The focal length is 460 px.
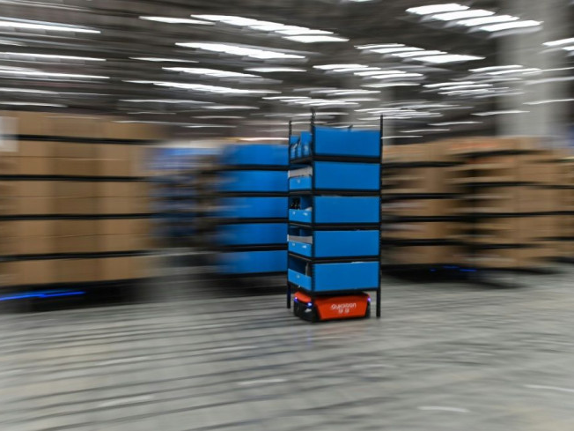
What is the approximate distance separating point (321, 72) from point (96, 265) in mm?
11394

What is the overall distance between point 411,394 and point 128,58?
12.4m

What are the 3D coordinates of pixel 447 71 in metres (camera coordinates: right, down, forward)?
(5.47, -4.88, 15.66)

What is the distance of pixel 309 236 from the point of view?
4.92m

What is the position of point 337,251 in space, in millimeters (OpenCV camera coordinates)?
(537, 383, 4891)

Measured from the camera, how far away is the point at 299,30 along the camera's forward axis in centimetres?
1159

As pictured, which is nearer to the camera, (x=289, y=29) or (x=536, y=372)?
(x=536, y=372)

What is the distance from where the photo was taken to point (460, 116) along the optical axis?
22747 mm

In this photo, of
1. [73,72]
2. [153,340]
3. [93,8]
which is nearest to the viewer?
[153,340]

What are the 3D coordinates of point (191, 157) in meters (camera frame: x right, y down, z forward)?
(-2.07, -1.26, 10.01)

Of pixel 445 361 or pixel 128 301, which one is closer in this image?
pixel 445 361

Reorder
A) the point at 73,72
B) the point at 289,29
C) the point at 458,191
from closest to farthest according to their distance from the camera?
1. the point at 458,191
2. the point at 289,29
3. the point at 73,72

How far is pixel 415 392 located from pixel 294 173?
299 cm

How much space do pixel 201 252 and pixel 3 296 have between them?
12.7ft

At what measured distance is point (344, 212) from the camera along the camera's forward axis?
16.1ft

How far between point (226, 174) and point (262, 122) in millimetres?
15929

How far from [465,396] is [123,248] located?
427 centimetres

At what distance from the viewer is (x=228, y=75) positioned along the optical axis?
14780 mm

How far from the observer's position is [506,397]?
298 centimetres

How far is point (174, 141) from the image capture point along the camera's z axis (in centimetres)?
2153

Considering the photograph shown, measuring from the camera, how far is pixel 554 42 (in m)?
9.07

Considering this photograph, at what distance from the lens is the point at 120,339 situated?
168 inches

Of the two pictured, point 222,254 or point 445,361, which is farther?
point 222,254
